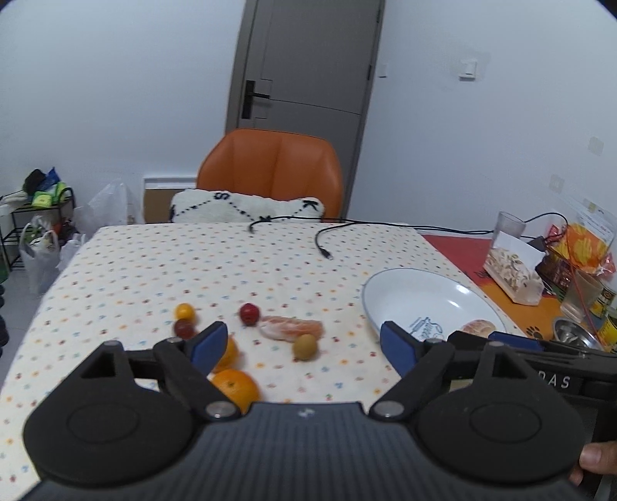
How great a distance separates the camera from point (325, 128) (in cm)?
170.3

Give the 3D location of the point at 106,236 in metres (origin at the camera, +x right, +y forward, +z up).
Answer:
(-0.367, 0.435, 0.038)

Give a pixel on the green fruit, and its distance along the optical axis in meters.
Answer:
(305,347), 0.279 meters

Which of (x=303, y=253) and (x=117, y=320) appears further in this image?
(x=303, y=253)

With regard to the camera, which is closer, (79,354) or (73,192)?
(79,354)

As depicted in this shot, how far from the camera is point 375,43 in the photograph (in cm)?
147.0

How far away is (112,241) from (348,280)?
41.5 cm

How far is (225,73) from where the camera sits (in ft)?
4.459

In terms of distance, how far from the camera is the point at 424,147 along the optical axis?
1250 millimetres

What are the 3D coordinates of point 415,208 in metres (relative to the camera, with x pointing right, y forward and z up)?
(0.549, 1.352, 0.248)

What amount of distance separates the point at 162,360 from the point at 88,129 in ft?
6.171

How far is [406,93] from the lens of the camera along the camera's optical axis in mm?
1317

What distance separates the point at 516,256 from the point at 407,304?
31.3 centimetres

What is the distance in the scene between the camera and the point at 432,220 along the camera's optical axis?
124.3cm

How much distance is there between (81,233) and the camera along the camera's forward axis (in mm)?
1275

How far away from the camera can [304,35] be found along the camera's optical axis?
1.345 metres

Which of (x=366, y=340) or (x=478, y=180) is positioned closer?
(x=366, y=340)

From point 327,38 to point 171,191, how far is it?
4.384 ft
